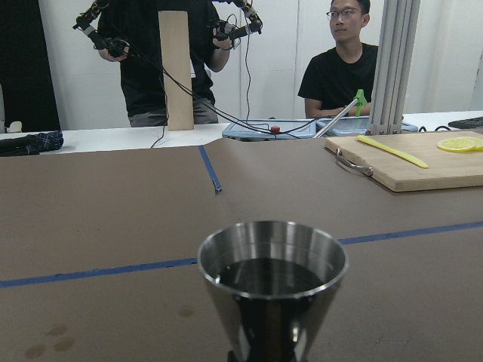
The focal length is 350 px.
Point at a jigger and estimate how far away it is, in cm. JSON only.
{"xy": [272, 273], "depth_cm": 14.9}
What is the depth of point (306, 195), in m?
0.468
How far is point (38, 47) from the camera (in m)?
2.069
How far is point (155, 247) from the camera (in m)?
0.351
